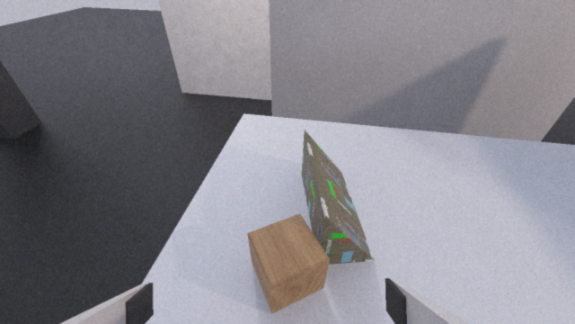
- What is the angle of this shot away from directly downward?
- 51 deg
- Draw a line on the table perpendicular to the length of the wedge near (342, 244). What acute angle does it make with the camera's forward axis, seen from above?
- 85 deg
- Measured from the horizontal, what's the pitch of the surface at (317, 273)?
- 90 deg
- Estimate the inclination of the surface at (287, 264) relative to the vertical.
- 90 deg
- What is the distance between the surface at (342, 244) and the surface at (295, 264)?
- 2.3 in
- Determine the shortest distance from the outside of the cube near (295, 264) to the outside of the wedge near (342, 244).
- 0.3 in
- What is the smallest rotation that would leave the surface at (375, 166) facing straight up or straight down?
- 0 deg
